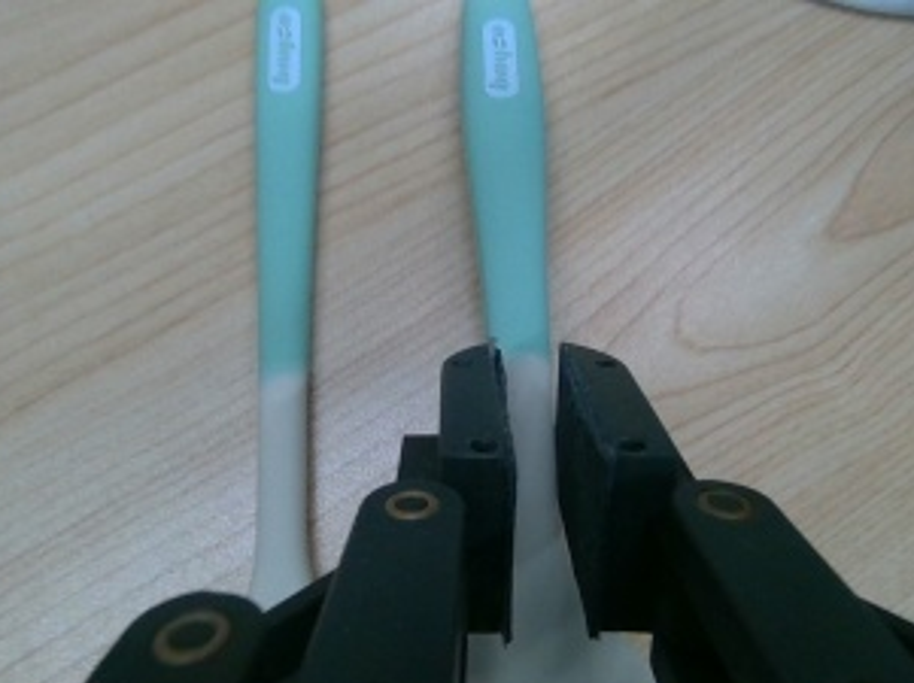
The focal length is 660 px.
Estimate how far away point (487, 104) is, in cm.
12.5
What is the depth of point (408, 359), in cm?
12.9
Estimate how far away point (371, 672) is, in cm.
5.0
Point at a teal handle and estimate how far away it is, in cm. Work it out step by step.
Location: (505, 144)
Edge pixels: (470, 178), (545, 176)
Size in pixels = √((545 − 470)² + (178 − 176)²) = 75 px
Actual size ≈ 1.4 cm
Depth = focal length × actual size ÷ size in pixels = 660 × 1.4 ÷ 75 = 12.3 cm
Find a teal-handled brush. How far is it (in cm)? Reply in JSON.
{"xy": [286, 89], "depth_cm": 14.2}
